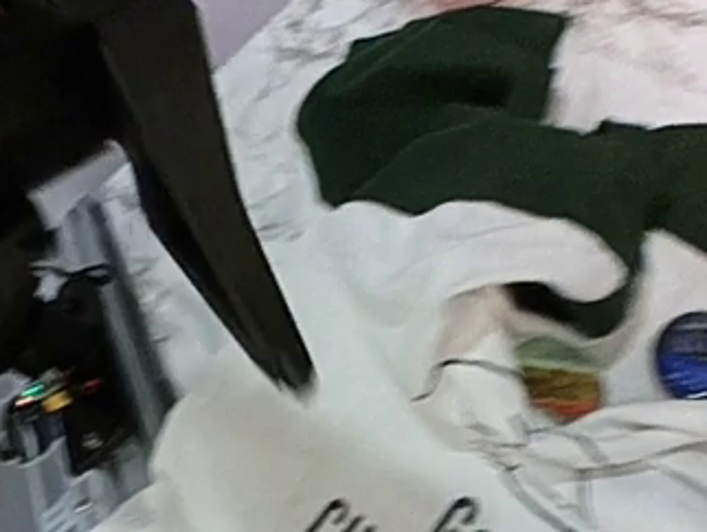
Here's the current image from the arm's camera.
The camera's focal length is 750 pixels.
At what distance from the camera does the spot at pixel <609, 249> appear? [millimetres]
The depth is 288 mm.
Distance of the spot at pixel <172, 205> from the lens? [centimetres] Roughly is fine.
About 13 cm from the camera.
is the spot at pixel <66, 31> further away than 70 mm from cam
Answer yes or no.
yes
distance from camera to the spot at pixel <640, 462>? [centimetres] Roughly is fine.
27 cm or so.
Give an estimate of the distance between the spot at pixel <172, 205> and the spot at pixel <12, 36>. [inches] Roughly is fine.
Looks like 2 in.
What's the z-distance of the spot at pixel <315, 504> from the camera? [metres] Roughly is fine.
The spot at pixel <315, 504> sits about 0.36 m away.
